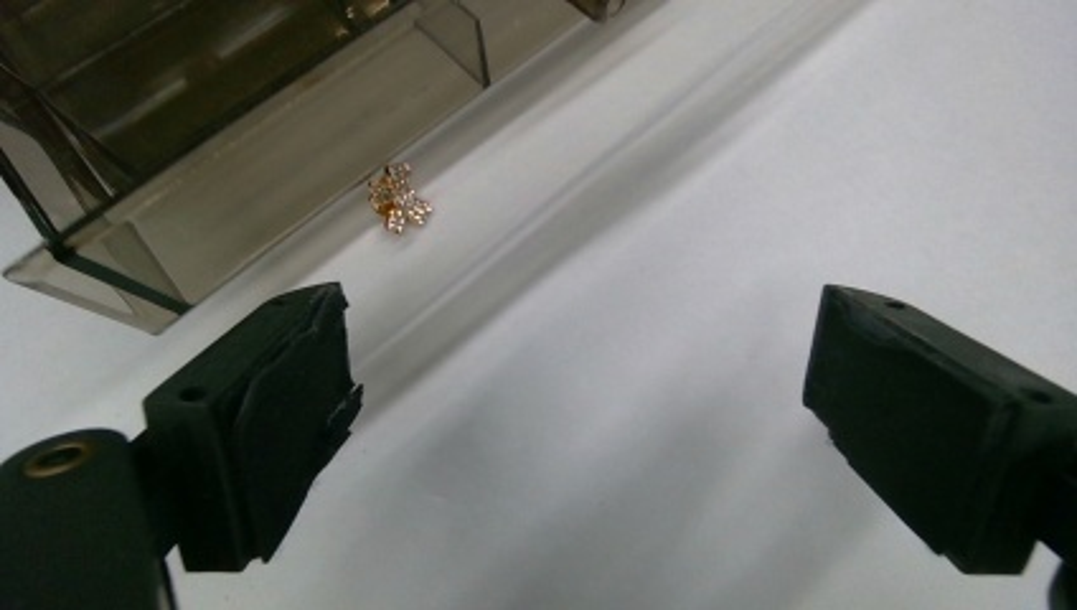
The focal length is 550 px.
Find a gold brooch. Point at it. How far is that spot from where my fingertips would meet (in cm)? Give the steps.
Where the fingertips would meet: pixel (588, 315), depth ≈ 11.2 cm
Gold brooch: pixel (397, 202), depth ≈ 15.2 cm
Ahead = object depth - fingertip depth = 15.2 - 11.2 = 4.0 cm
Right of the fingertips ≈ -4.9 cm
Down from the fingertips ≈ -3.0 cm
Straight-line distance = √(ahead² + right² + down²) = √(4.0² + (-4.9)² + (-3.0)²) = 7.0 cm
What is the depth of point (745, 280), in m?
0.139
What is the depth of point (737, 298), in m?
0.137
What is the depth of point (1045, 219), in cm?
13.9
